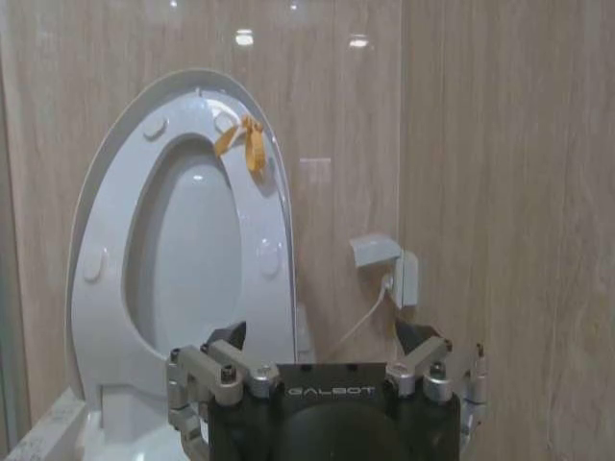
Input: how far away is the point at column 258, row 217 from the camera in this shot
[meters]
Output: 0.539
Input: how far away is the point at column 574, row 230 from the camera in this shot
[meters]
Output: 0.331
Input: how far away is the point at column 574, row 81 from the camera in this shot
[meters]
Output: 0.335
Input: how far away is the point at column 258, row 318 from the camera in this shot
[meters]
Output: 0.520
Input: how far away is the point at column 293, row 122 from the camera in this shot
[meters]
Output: 0.861
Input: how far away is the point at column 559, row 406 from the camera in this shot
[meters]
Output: 0.348
